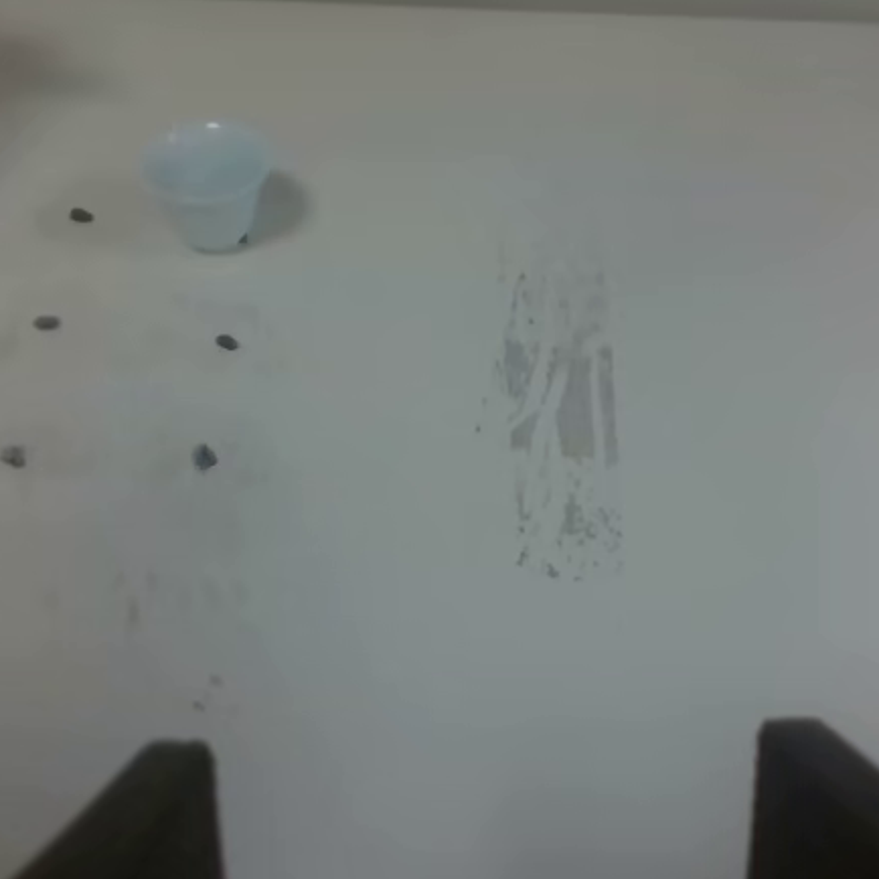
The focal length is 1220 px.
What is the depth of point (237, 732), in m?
0.401
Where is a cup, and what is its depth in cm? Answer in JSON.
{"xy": [209, 167], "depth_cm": 54.8}
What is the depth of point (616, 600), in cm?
43.8
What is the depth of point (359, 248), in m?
0.559
